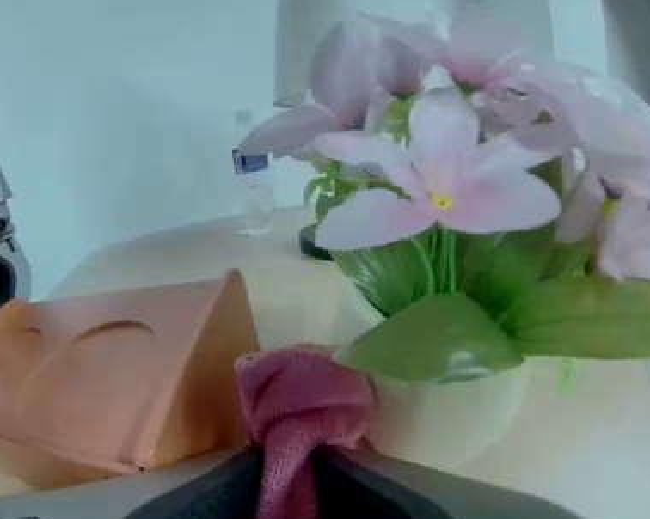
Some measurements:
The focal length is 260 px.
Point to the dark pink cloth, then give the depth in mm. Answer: (293, 408), 78 mm
